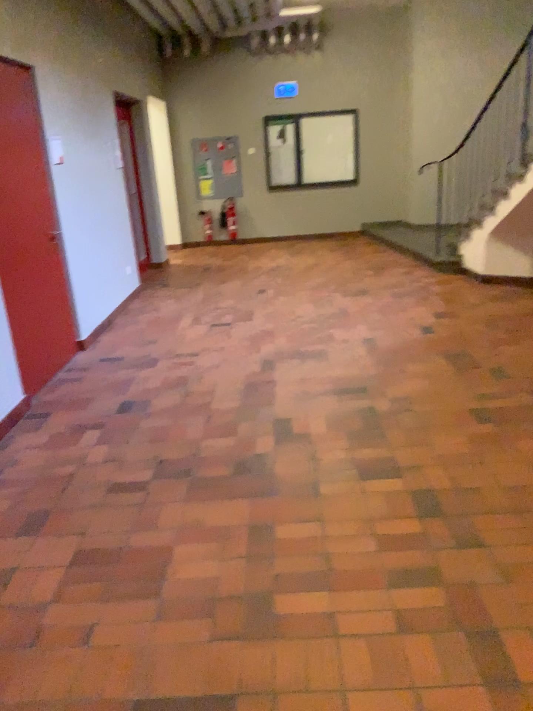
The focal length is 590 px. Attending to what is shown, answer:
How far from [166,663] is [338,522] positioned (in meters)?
0.92

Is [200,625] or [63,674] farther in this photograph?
[200,625]

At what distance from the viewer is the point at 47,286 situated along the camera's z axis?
14.3ft

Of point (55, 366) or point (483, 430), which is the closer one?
point (483, 430)

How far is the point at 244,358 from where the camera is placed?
14.8ft

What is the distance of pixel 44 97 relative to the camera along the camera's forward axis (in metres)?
4.71

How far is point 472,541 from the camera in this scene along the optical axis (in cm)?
230

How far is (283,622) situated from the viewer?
6.43 feet

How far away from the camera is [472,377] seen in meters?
3.87

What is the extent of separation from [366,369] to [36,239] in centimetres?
254

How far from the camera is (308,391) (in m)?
3.81

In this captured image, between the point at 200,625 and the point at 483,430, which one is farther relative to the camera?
the point at 483,430

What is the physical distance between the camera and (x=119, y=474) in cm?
295

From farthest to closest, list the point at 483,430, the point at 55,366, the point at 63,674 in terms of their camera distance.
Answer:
the point at 55,366, the point at 483,430, the point at 63,674

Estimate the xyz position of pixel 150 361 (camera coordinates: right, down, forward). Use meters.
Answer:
(-0.89, 0.10, 4.57)

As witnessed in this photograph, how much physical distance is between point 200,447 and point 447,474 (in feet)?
4.21

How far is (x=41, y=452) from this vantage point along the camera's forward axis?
323 centimetres

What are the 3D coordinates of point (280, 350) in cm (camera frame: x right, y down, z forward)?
(12, 2, 463)

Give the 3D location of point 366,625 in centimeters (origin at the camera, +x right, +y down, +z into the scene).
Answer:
(33, 91, 193)

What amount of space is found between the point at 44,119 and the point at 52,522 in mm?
3462

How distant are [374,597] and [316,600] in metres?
0.20

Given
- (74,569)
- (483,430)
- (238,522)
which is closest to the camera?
(74,569)

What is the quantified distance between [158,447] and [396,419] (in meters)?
1.35
